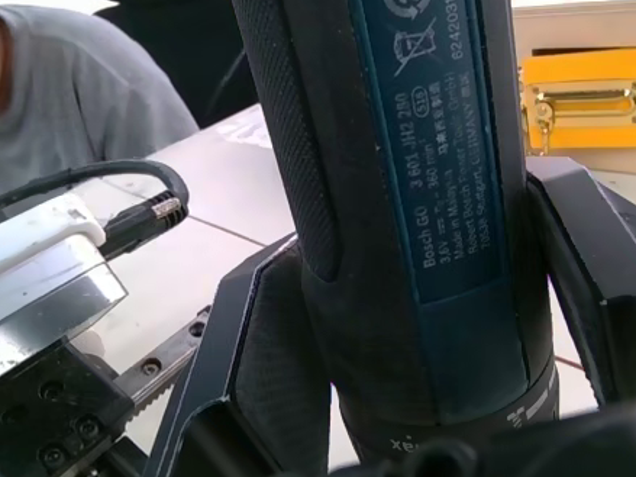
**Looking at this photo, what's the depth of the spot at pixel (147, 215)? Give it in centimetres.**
16.4

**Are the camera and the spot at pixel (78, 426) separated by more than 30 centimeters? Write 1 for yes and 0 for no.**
0

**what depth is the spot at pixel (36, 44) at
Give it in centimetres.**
84.5

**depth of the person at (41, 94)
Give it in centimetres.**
86.5

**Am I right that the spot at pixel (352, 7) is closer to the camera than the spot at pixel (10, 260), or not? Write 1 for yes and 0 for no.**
1

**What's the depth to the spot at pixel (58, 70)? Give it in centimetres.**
85.1

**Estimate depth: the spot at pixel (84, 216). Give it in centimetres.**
13.8

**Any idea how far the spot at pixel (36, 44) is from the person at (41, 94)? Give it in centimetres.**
7.4

